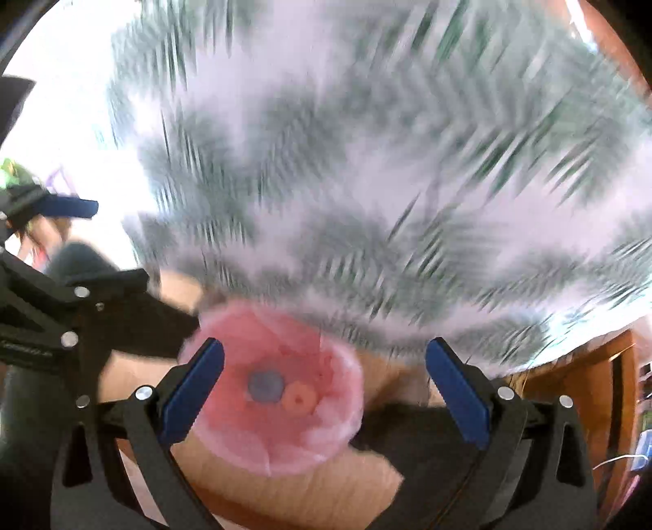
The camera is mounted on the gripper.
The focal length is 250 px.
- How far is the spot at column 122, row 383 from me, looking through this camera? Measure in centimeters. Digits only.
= 55.7
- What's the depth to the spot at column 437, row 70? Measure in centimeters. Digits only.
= 7.6
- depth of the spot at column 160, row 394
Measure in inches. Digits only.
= 2.5
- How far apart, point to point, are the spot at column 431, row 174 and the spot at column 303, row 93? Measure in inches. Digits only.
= 3.3
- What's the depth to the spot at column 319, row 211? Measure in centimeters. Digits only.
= 18.4
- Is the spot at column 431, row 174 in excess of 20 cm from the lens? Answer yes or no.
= No.
